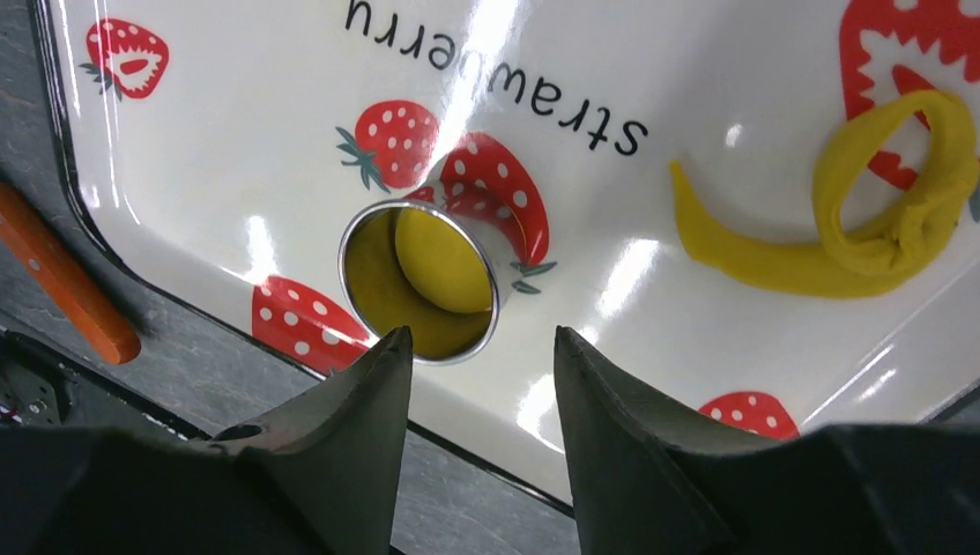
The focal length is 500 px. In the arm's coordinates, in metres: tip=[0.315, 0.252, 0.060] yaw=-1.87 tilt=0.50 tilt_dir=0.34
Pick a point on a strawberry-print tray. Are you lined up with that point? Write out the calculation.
Strawberry-print tray: at (257, 115)
Going straight down, the gripper lands at: (501, 306)
Error right in the picture ≈ -0.111 m
Error up in the picture ≈ 0.052 m
Picture right, in the arm's axes = (cos(yaw), sin(yaw)) = (cos(-1.87), sin(-1.87)) = (-0.295, -0.956)
Picture up, in the arm's axes = (-sin(yaw), cos(yaw)) = (0.956, -0.295)
Move = error right · picture right + error up · picture up = -0.111 · (-0.295, -0.956) + 0.052 · (0.956, -0.295) = (0.082, 0.091) m
Target = tip + move = (0.315, 0.252) + (0.082, 0.091) = (0.397, 0.343) m
Distance to move = √(0.082² + 0.091²) = 0.122 m
Lined up (within 0.02 m)? 0.122 ≥ 0.02, so no
